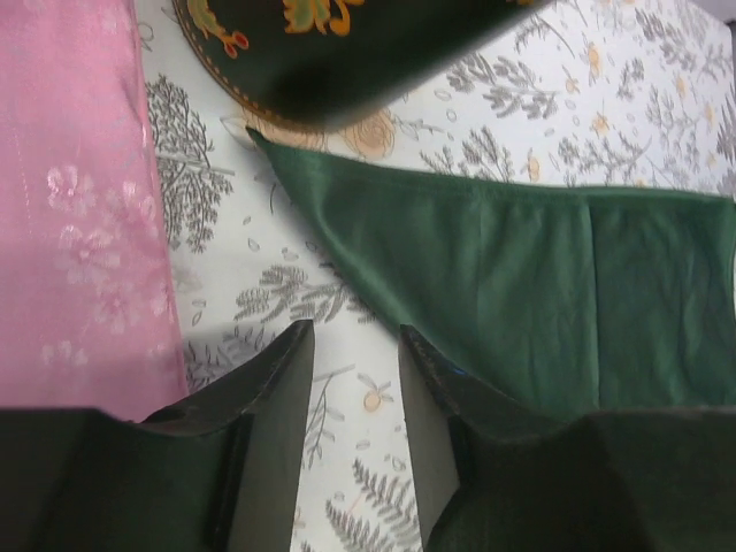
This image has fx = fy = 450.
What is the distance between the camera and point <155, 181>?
0.144 meters
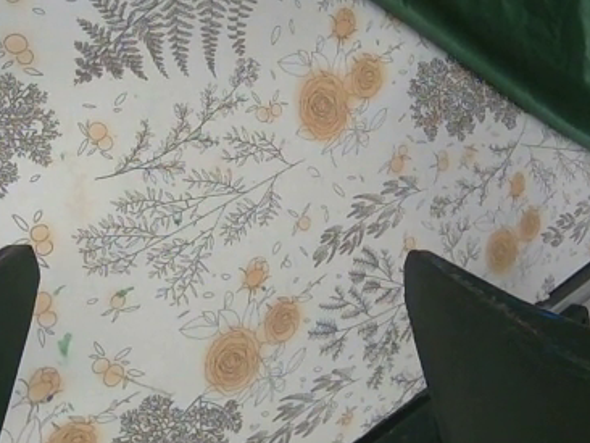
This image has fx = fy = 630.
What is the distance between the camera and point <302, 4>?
0.392 meters
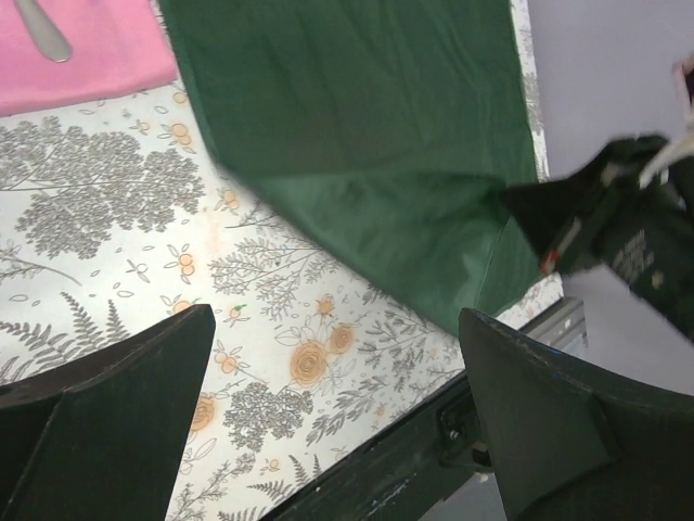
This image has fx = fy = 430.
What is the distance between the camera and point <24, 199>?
0.258 meters
